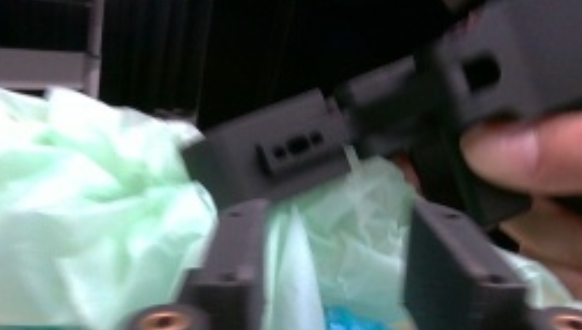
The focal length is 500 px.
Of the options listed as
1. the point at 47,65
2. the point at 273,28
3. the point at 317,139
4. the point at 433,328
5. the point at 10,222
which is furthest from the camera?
the point at 47,65

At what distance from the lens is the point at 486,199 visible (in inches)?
5.30

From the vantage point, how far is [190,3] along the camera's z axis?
253.8cm

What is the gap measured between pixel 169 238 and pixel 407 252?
0.058 metres

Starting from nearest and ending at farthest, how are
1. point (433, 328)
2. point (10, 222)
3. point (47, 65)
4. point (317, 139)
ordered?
point (433, 328), point (10, 222), point (317, 139), point (47, 65)

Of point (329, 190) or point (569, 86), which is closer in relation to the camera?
point (569, 86)

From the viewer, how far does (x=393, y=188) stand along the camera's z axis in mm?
145

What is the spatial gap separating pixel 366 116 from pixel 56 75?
2.085 metres

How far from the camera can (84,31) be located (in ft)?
7.222

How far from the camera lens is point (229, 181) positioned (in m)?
0.129

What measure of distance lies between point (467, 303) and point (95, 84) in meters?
2.184

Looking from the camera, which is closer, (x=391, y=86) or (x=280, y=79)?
(x=391, y=86)

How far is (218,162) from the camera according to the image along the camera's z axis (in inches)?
5.06

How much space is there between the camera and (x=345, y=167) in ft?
0.432

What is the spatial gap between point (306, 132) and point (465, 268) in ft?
0.213

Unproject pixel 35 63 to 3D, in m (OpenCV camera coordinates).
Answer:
(-0.953, -0.376, 1.907)

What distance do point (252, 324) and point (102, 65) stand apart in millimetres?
2510

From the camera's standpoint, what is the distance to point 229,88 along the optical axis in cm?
161.3

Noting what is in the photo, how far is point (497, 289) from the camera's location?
69mm

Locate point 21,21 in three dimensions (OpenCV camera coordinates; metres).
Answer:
(-1.066, -0.564, 2.035)

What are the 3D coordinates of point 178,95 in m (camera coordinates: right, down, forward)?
(-0.601, -0.367, 2.734)

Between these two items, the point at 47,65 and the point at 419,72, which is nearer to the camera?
the point at 419,72

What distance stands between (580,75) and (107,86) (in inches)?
99.54
